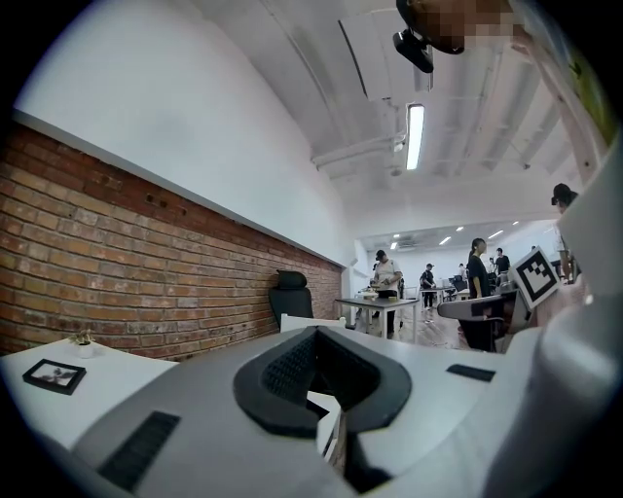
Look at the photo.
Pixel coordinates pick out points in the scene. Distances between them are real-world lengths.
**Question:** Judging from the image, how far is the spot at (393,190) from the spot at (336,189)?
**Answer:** Approx. 4.5 ft.

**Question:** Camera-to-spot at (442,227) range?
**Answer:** Approx. 8.0 ft.

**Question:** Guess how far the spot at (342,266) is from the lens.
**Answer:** Approx. 9.9 ft.

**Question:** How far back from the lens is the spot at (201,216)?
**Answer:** Approx. 2.3 ft.

